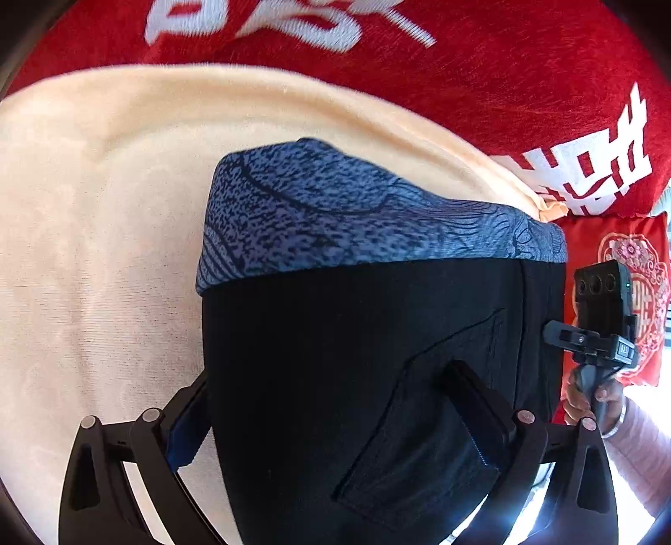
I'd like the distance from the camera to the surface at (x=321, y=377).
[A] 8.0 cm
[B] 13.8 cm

A

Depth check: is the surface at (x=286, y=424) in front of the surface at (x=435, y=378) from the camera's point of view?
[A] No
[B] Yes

B

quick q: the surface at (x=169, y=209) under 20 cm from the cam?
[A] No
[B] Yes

B

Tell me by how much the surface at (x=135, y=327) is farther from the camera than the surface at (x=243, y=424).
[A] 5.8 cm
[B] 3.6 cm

B

